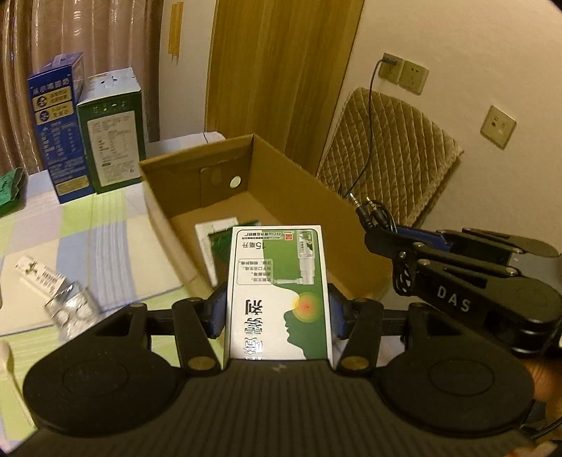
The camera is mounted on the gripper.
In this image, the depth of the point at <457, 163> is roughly 55.8 cm.
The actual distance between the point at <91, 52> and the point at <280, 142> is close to 101.3 cm.
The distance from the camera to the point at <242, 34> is 55.5 cm.
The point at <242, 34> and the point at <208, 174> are 45.5 cm apart.
